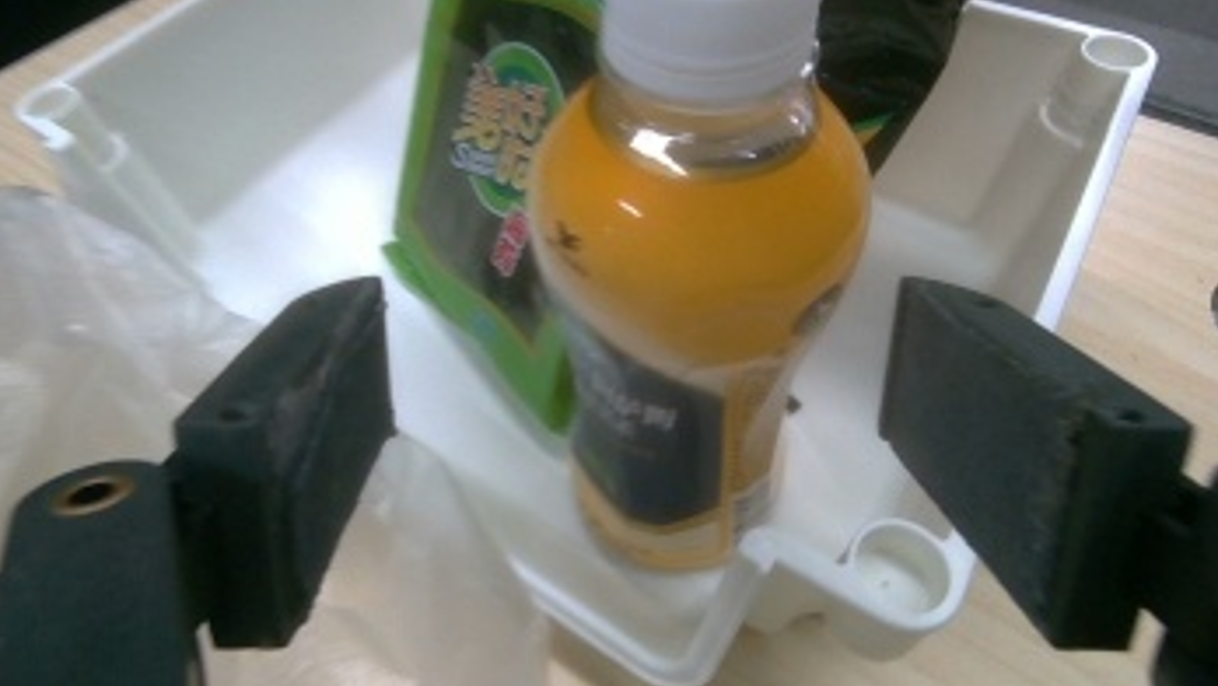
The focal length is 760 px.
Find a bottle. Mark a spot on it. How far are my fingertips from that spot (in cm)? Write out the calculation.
Where the fingertips would meet: pixel (625, 318), depth ~ 11.2 cm
Bottle: pixel (698, 197), depth ~ 11.2 cm
Ahead = object depth - fingertip depth = 11.2 - 11.2 = 0.0 cm
Right of the fingertips ~ 1.1 cm
Down from the fingertips ~ -1.8 cm
Total distance = sqrt(ahead**2 + right**2 + down**2) = sqrt(0.0**2 + 1.1**2 + (-1.8)**2) = 2.1 cm
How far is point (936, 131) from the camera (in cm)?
26.1
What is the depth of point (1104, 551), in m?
0.07
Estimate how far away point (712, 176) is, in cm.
11.2
